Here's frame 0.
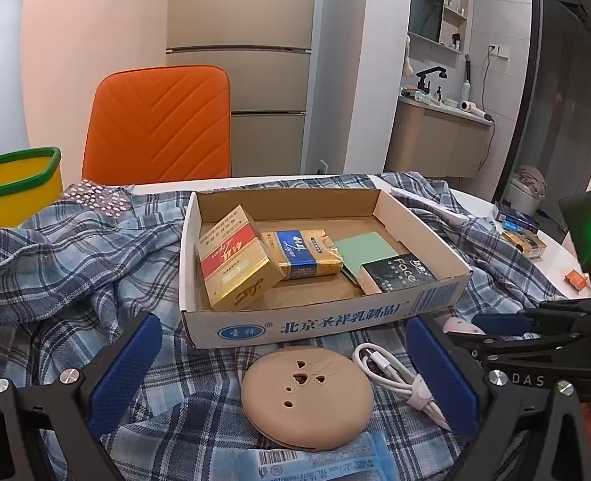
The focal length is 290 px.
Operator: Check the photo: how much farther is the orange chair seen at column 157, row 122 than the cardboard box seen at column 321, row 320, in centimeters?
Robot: 33.5
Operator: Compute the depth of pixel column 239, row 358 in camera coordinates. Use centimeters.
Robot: 18.7
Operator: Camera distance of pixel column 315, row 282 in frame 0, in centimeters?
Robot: 26.2
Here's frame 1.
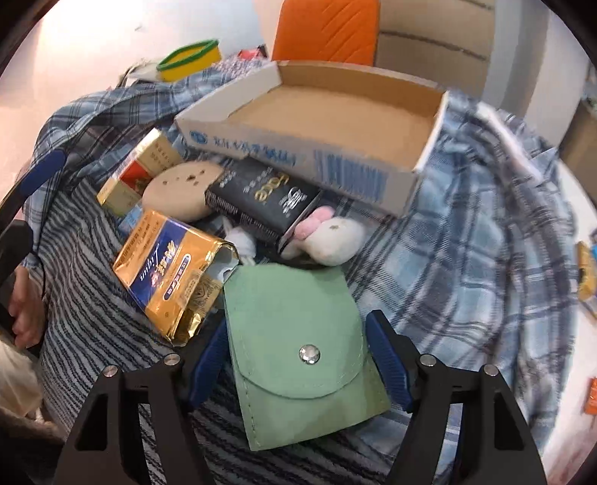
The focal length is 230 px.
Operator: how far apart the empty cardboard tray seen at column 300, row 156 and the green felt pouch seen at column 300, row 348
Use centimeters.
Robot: 11.8
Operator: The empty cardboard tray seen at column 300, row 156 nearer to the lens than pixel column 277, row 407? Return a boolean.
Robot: False
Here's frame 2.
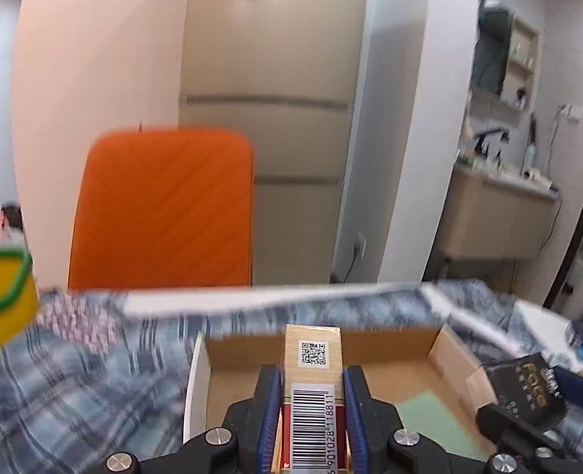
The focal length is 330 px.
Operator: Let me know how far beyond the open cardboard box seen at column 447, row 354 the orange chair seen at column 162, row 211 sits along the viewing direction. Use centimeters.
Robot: 25.9
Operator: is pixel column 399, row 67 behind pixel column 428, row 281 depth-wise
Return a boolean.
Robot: False
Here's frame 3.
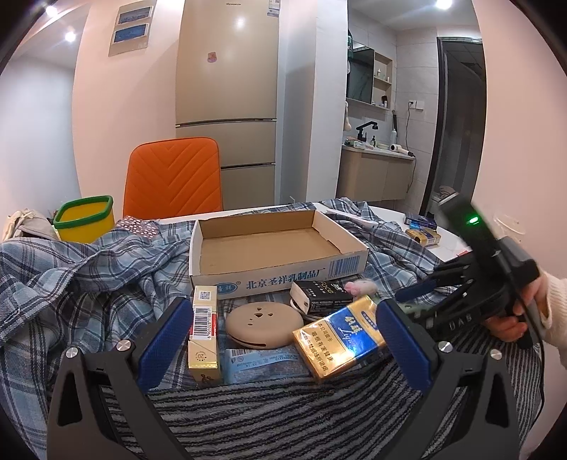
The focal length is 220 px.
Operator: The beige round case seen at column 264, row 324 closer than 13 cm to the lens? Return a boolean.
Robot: False
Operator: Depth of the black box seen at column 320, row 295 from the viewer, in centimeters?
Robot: 23.4
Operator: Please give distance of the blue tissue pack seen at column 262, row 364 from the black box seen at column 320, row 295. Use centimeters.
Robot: 10.3
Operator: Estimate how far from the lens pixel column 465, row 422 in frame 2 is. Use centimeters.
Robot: 22.7
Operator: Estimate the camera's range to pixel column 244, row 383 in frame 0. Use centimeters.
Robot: 15.7
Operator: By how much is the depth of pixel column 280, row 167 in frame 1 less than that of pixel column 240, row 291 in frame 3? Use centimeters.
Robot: 8.0
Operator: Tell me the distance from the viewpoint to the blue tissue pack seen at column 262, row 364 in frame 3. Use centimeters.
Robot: 16.3
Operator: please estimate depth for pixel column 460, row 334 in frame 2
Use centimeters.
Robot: 33.2
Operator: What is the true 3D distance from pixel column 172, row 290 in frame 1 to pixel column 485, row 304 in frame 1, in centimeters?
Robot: 18.0
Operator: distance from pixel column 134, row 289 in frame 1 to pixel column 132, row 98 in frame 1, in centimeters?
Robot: 29.6
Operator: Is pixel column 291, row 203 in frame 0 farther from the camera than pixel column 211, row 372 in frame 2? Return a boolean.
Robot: True
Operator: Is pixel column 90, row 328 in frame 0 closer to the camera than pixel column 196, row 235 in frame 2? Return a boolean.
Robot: True
